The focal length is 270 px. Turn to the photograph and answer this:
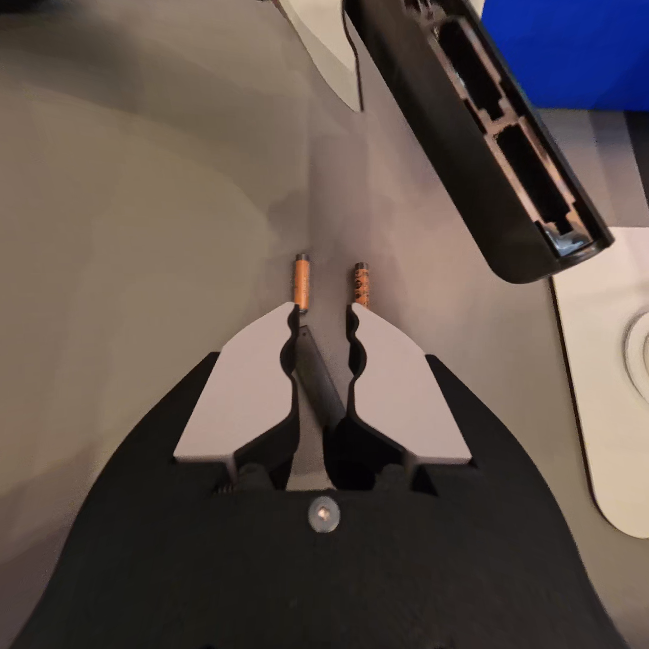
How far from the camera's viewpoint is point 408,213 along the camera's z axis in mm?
222

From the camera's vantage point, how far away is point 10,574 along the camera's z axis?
157 millimetres

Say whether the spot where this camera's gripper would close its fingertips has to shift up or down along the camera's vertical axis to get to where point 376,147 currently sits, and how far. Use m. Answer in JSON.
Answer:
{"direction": "up", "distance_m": 0.142}

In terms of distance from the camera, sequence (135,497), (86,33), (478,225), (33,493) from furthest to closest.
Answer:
(86,33)
(33,493)
(478,225)
(135,497)

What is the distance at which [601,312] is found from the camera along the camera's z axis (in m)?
0.212

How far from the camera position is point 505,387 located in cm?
19.9

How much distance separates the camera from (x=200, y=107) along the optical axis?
22.7cm

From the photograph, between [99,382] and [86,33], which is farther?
[86,33]

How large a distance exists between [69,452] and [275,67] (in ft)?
1.104

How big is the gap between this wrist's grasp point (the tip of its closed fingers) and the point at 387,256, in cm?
9.6

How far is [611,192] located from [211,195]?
342 millimetres

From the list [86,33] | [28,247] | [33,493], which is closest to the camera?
[33,493]

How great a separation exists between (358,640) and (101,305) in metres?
0.228

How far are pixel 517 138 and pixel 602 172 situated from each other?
23.0 cm

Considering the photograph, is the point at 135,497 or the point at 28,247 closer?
the point at 135,497

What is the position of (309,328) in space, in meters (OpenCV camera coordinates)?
(-0.011, 0.003, 0.198)

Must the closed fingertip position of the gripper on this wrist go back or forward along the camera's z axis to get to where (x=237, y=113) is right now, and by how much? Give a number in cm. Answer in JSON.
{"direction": "forward", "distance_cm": 8.4}

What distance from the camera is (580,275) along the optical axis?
0.217 metres

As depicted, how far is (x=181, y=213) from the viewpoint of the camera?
0.208 m

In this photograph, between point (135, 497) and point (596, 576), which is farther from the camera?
point (596, 576)

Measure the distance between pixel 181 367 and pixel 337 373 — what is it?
107mm

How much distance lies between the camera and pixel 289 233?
0.692 feet

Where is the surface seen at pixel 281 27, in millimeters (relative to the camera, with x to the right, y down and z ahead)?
(-40, -271, 249)

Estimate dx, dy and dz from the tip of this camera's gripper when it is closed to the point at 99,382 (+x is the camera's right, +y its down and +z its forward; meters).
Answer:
(-0.149, 0.047, 0.036)

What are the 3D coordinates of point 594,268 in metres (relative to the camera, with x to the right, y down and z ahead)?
(0.217, -0.045, 0.219)

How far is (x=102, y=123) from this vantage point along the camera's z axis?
8.56 inches

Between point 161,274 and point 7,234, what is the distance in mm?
112
